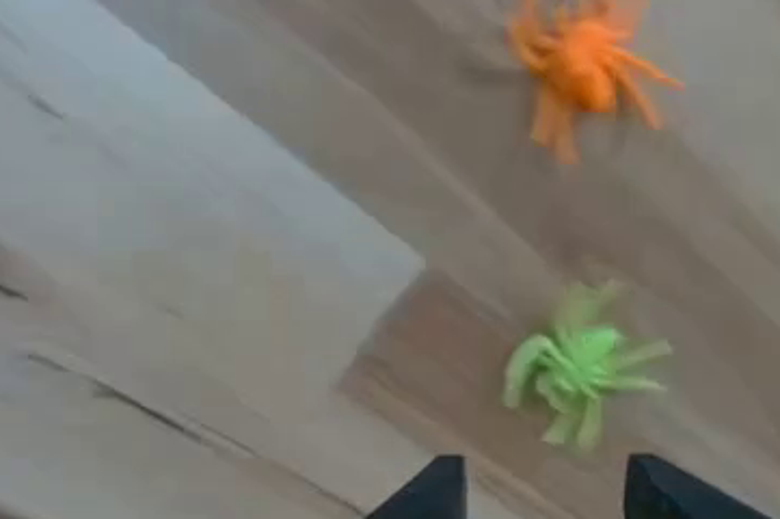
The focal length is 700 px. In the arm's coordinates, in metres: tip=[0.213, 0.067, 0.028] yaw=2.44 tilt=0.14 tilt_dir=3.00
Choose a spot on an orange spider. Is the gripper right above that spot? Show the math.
Orange spider: at (571, 57)
Spot straight below the gripper: (514, 392)
Offset right in the picture ≈ 0.011 m
Offset up in the picture ≈ 0.067 m
Picture right, in the arm's axes = (cos(yaw), sin(yaw)) = (cos(2.44), sin(2.44)) = (-0.764, 0.645)
Picture up, in the arm's axes = (-sin(yaw), cos(yaw)) = (-0.645, -0.764)
Move = offset right * picture right + offset up * picture up = 0.011 * (-0.764, 0.645) + 0.067 * (-0.645, -0.764) = (-0.052, -0.044) m
Goal = tip + move = (0.213, 0.067) + (-0.052, -0.044) = (0.161, 0.023) m
Length of the move = sqrt((-0.052)^2 + (-0.044)^2) = 0.068 m
Lined up (within 0.02 m)? 0.068 >= 0.02, so no
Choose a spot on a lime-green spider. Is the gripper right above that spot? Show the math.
Lime-green spider: at (571, 362)
Spot straight below the gripper: (514, 392)
Offset right in the picture ≈ 0.013 m
Offset up in the picture ≈ 0.007 m
Picture right, in the arm's axes = (cos(yaw), sin(yaw)) = (cos(2.44), sin(2.44)) = (-0.764, 0.645)
Picture up, in the arm's axes = (-sin(yaw), cos(yaw)) = (-0.645, -0.764)
Move = offset right * picture right + offset up * picture up = 0.013 * (-0.764, 0.645) + 0.007 * (-0.645, -0.764) = (-0.014, 0.003) m
Goal = tip + move = (0.213, 0.067) + (-0.014, 0.003) = (0.199, 0.070) m
Length of the move = sqrt((-0.014)^2 + 0.003^2) = 0.014 m
Lined up (within 0.02 m)? 0.014 < 0.02, so yes
